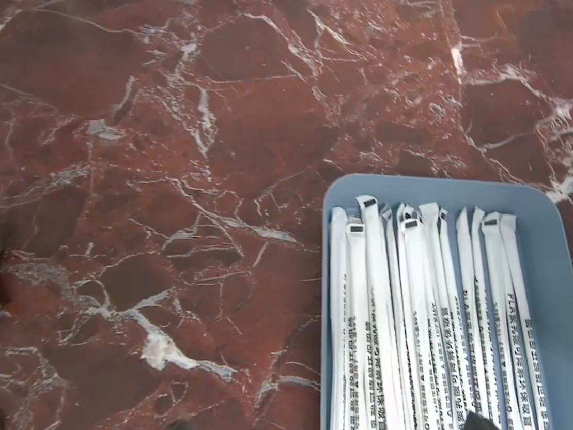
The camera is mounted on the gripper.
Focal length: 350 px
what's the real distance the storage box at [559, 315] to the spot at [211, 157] I'd say 29.9 cm.
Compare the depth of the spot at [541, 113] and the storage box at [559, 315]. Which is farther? The spot at [541, 113] is further away.
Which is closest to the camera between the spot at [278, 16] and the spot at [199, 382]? It's the spot at [199, 382].
